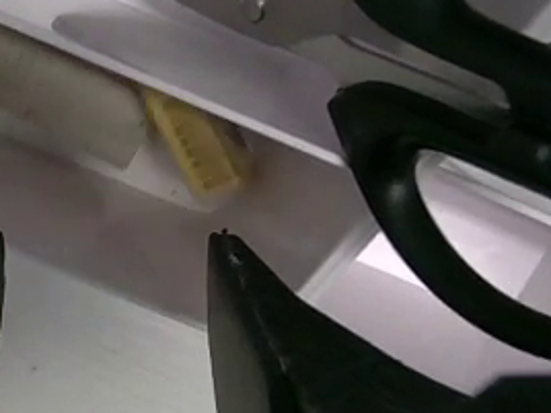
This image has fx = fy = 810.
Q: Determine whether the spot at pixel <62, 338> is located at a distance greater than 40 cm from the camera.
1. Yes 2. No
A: 2.
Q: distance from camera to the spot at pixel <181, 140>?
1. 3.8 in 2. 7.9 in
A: 2.
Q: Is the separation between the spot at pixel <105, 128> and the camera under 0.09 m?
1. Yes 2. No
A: 2.
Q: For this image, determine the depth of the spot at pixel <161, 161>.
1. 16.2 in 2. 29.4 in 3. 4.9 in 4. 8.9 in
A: 4.
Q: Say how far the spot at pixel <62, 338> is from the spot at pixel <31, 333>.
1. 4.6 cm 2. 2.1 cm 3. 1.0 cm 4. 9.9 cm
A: 3.
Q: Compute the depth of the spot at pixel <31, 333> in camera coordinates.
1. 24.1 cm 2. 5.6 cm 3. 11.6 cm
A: 1.
